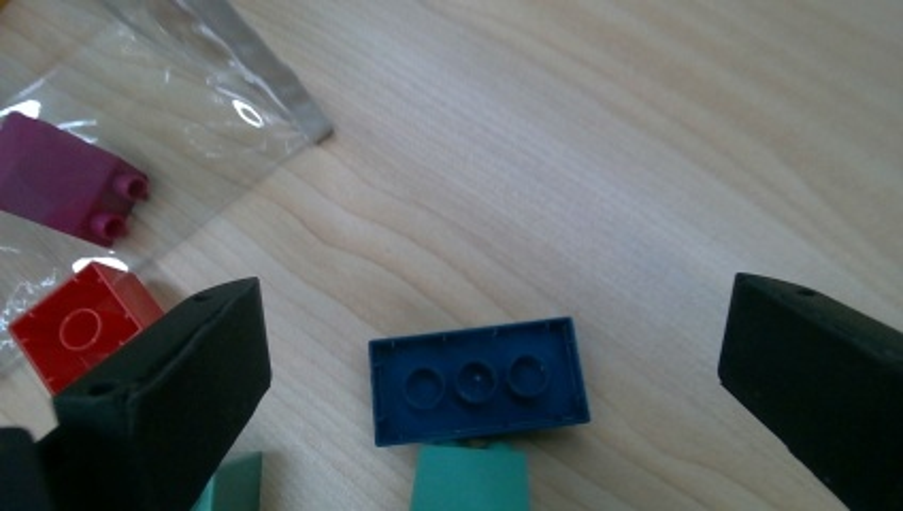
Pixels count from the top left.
How wide does the hand have to open to take the dark blue rectangular plastic brick near <480, 382> in inches?
Answer: 1.2
How long would the dark blue rectangular plastic brick near <480, 382> be if I held it up to a ruler in inches?
Answer: 2.5
depth from camera for the dark blue rectangular plastic brick near <480, 382>
(Unit: inches)
Answer: 5.6
what is distance of the magenta brick near <73, 188> to the camera
(Unit: inches)
Answer: 6.2
